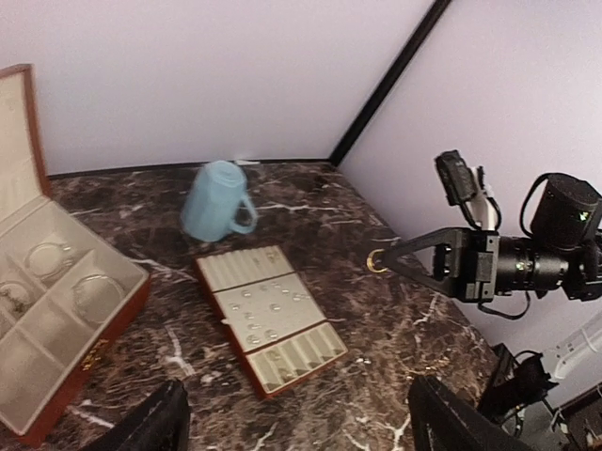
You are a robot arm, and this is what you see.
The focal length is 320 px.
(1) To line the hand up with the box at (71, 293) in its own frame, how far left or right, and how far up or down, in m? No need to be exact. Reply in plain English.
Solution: In gripper coordinates, pointing the fingers straight at the box at (71, 293) calls for a shift of 0.27 m to the left and 0.11 m down.
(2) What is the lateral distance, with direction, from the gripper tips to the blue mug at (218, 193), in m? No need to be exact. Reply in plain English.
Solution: The off-center distance of the blue mug at (218, 193) from the gripper centerline is 0.11 m to the left.
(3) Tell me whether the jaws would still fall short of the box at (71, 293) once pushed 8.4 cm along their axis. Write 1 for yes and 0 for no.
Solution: 1
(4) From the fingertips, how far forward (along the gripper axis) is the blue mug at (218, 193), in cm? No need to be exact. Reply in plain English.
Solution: Counting only the direction the gripper points, the blue mug at (218, 193) is ahead of the jaw tips by 36 cm.
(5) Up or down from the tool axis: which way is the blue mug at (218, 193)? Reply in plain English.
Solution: In gripper coordinates, the vertical direction toward the blue mug at (218, 193) is down.
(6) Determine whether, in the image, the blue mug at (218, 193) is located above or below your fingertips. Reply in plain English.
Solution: The blue mug at (218, 193) appears above the fingertips in the image.
